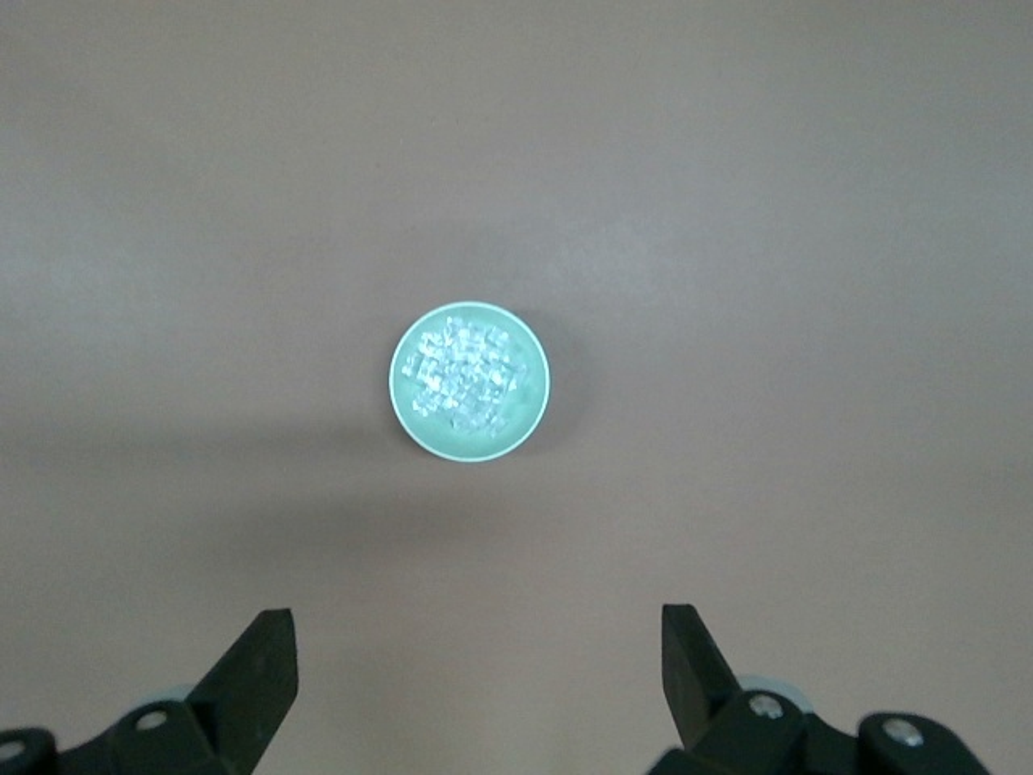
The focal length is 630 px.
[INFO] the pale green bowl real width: 13.7cm.
